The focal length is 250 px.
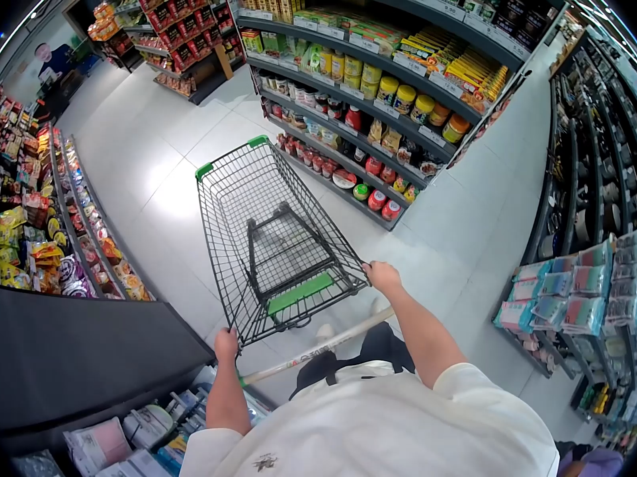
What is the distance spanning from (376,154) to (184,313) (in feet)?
5.077

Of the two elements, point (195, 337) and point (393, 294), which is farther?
point (195, 337)

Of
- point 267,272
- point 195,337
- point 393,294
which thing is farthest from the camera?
point 195,337

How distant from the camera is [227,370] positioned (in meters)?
0.503

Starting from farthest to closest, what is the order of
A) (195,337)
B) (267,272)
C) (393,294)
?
1. (195,337)
2. (267,272)
3. (393,294)

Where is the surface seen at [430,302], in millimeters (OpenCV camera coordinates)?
(781, 441, 1553)

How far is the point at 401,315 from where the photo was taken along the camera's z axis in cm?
49.7

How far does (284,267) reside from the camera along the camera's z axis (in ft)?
3.865

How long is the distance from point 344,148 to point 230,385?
1.174 meters

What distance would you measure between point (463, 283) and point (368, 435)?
166.8 cm

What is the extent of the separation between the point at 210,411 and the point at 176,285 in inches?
55.15

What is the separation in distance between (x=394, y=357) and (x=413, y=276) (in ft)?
3.667

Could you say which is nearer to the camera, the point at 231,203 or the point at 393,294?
the point at 393,294

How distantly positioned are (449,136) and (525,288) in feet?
3.962

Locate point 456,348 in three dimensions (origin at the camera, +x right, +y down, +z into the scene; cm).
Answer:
(22.7, 18.1, 33.1)

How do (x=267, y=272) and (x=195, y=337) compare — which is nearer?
(x=267, y=272)

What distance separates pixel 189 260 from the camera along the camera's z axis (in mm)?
1539

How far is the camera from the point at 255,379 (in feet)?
1.914

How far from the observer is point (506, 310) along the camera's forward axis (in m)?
1.206

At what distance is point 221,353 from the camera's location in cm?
57.0

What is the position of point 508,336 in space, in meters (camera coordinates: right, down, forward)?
(1.402, 0.713, 1.298)

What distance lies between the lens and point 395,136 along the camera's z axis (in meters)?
0.892

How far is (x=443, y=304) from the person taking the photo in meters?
1.545
